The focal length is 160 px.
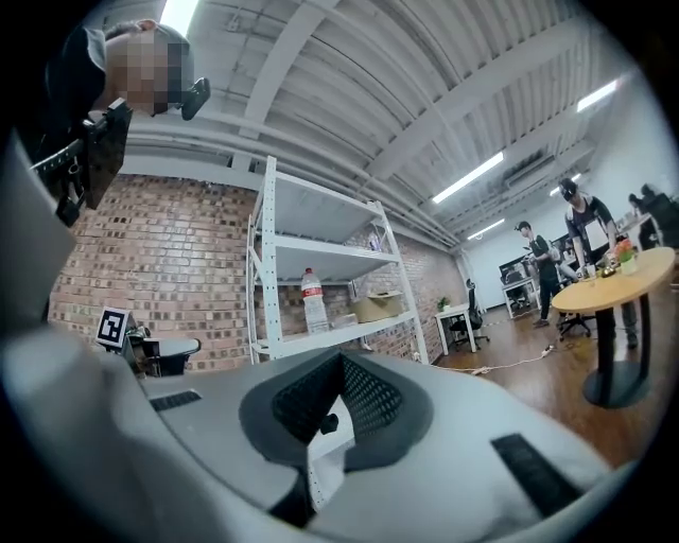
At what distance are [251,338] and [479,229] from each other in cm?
581.2

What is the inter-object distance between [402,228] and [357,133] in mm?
2030

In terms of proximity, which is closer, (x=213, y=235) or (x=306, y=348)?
(x=306, y=348)

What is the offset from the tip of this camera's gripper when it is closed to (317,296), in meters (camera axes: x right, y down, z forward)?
(-0.099, 0.083, 0.641)

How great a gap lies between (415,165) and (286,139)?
1.958m

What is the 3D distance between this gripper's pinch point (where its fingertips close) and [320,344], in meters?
0.535

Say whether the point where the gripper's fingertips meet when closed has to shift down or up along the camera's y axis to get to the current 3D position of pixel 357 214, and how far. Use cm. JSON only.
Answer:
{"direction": "up", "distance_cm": 49.6}

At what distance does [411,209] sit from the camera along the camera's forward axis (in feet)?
9.561

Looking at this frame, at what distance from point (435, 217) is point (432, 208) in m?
0.820

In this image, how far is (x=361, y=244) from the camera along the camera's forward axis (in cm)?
208.6

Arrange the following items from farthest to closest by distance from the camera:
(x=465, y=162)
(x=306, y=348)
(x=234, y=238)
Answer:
(x=465, y=162) > (x=234, y=238) > (x=306, y=348)

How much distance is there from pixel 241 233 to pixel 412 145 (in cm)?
205.3

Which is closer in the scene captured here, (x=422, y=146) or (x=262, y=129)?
(x=262, y=129)

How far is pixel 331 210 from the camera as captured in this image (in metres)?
1.187

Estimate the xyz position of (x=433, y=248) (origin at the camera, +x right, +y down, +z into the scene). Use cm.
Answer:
(256.2, -52.4, 402.4)

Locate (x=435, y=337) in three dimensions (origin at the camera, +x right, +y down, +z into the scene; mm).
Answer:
(1639, 1205, 2388)

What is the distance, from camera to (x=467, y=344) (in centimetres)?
240.8

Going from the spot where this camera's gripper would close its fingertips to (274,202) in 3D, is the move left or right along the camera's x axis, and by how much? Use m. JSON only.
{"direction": "left", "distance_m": 0.303}

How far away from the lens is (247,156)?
4.060 ft

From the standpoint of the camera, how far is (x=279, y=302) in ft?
3.830

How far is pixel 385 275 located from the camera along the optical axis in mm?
2145

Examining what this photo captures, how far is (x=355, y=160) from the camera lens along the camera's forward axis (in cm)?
199.2

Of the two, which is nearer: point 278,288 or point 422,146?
point 278,288

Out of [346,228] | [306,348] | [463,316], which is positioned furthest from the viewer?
[463,316]

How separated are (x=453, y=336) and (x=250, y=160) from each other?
443.0 cm

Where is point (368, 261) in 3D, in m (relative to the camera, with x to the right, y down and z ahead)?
(0.192, -0.043, 1.061)

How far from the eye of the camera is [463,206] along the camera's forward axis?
320.3 cm
